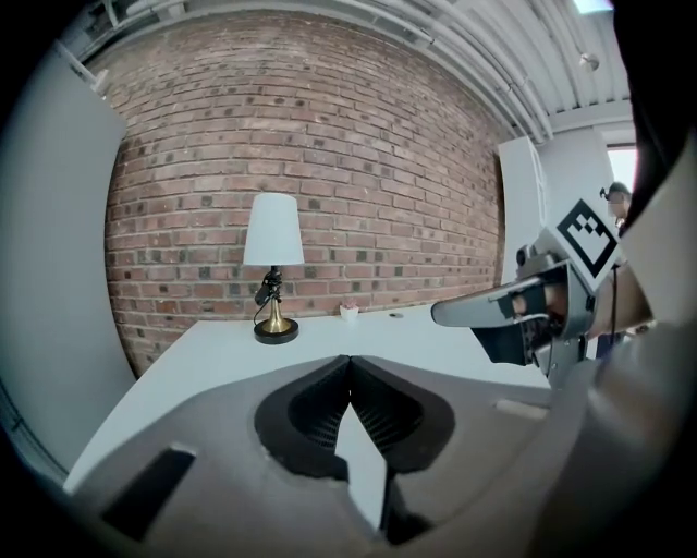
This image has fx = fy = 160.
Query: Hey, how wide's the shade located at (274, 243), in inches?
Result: 4.9
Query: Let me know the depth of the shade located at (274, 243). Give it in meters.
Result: 0.355
